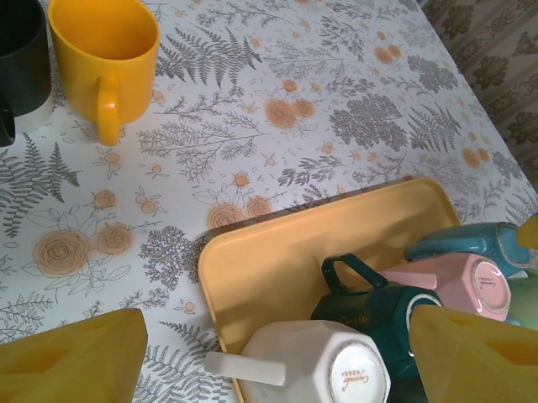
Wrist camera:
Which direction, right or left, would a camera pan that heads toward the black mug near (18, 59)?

left

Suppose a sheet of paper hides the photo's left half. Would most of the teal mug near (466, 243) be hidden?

no

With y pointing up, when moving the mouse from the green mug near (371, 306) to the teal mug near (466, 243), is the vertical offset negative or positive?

positive

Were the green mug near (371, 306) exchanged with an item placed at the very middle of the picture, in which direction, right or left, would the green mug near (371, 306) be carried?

left

